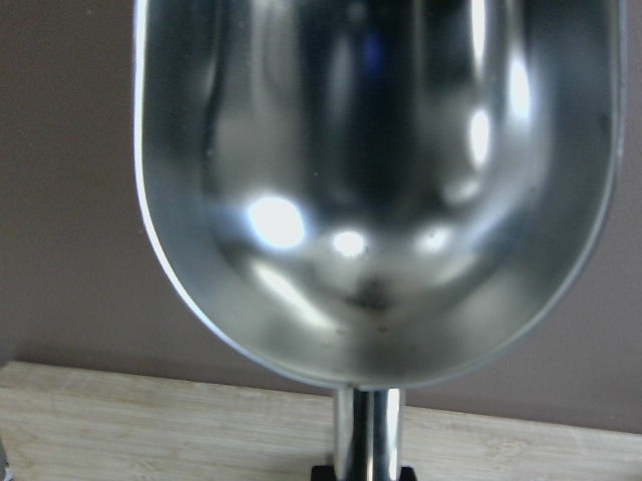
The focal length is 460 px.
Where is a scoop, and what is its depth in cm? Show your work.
Pixel: (375, 179)
Opposite edges: (150, 240), (595, 240)
Apparent size = 595 - 150 = 445 px
Actual size: about 12.1 cm
Depth = focal length * actual size / apparent size = 460 * 12.1 / 445 = 12.5 cm
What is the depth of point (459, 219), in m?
0.131
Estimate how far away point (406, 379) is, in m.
0.109
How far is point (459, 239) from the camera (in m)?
0.130
